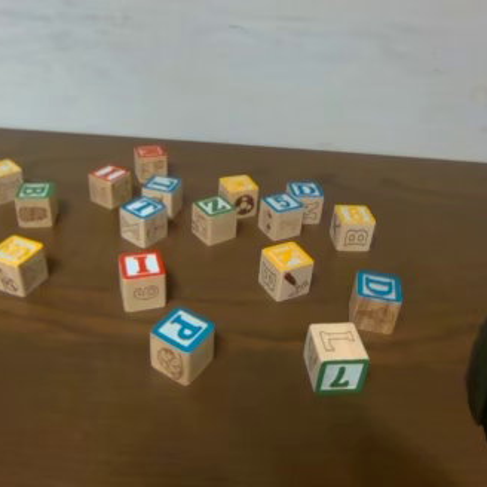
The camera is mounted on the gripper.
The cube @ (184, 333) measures 1.6 inches across.
